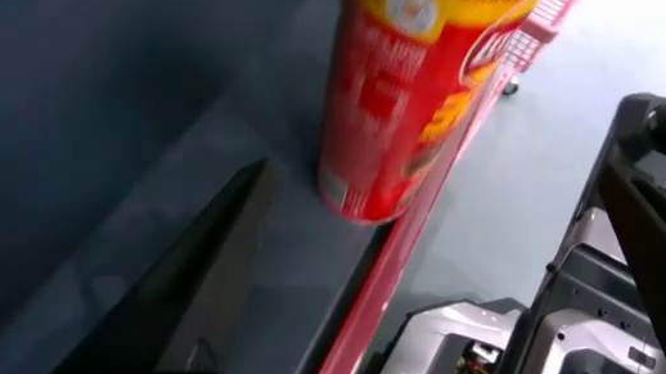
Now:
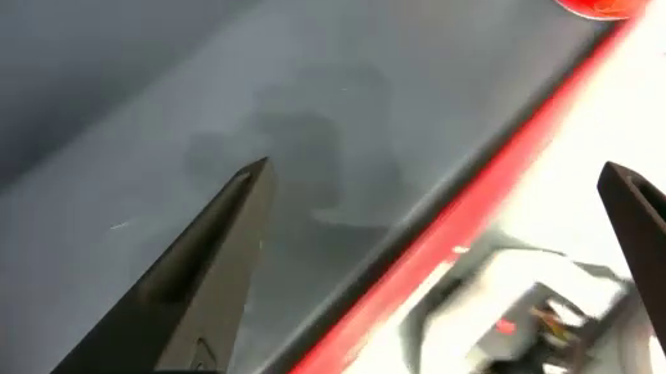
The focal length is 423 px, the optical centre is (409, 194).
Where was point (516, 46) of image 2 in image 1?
[330, 224]
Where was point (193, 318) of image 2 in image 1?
on the gripper
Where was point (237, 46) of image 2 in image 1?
[45, 313]
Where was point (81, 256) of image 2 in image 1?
out of view
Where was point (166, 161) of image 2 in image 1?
out of view
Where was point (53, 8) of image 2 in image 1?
out of view
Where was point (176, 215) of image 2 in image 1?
out of view
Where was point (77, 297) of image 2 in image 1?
out of view
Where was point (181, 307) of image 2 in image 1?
on the gripper
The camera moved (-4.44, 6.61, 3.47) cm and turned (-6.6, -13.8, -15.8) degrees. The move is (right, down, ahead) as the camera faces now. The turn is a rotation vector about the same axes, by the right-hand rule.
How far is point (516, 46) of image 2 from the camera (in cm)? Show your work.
In image 1: (330, 224)
Lens distortion: small
Without the rotation = (330, 224) rotated by (6.6, 13.8, 15.8) degrees = (433, 167)
Parallax in y = 167 - 46 = 121 px
Pixels from centre = 167 - 194 = -27 px
Depth = (focal length * move down - pixels from centre * move ahead) / parallax = (423 * 6.61 - (-27) * 3.47) / 121 = (2796.03 - (-93.69)) / 121 = 2889.72 / 121 = 23.9 cm
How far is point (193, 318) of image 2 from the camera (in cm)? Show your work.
In image 1: it moves with the camera, so can't triangulate
Estimated depth ~ 7.7 cm
